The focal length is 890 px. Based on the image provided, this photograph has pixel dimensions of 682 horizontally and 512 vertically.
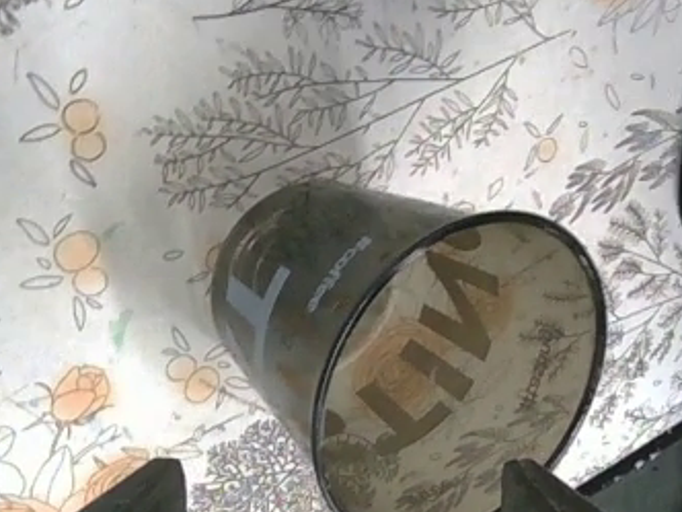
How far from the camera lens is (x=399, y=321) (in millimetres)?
287

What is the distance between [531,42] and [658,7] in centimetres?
6.3

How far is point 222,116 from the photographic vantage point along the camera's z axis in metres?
0.260

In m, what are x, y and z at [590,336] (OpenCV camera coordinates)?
(0.065, 0.021, 0.228)

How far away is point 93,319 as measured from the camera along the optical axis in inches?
10.10

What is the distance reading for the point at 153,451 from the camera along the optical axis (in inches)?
11.01

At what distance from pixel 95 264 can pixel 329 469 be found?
90 mm

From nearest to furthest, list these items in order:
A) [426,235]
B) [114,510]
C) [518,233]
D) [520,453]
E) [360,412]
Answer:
[114,510]
[426,235]
[518,233]
[520,453]
[360,412]

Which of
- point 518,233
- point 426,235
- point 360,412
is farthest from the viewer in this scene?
point 360,412

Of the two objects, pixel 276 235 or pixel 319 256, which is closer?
pixel 319 256

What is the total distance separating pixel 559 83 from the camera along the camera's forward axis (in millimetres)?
323

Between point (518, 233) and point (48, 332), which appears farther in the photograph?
point (48, 332)

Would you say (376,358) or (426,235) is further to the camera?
(376,358)

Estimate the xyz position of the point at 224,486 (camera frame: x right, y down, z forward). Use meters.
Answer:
(-0.040, 0.079, 0.298)

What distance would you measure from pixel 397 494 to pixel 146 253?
100 millimetres

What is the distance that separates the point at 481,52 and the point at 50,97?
141mm

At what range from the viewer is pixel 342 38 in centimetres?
27.3

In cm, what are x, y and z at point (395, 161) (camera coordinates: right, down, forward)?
(1.8, -3.0, 29.6)

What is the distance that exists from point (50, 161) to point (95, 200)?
1.6cm

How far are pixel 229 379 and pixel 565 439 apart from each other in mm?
111

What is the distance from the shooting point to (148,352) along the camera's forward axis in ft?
0.883

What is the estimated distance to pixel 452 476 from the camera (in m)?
0.239

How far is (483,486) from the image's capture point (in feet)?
0.770
